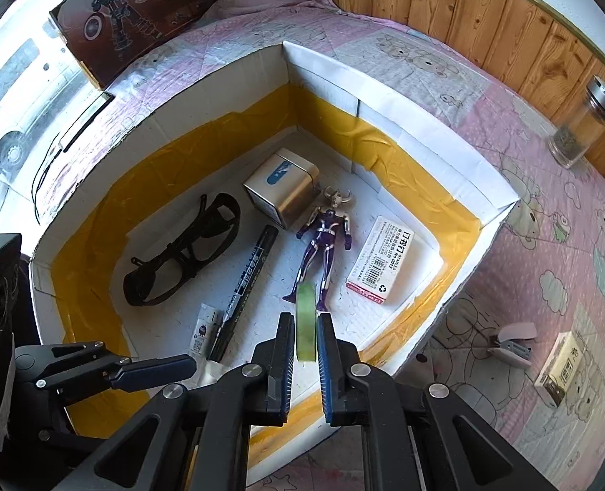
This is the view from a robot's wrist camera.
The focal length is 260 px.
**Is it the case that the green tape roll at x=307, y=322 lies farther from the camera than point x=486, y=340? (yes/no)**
No

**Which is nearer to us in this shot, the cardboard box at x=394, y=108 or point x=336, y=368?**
Point x=336, y=368

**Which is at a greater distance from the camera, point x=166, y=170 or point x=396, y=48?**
Point x=396, y=48

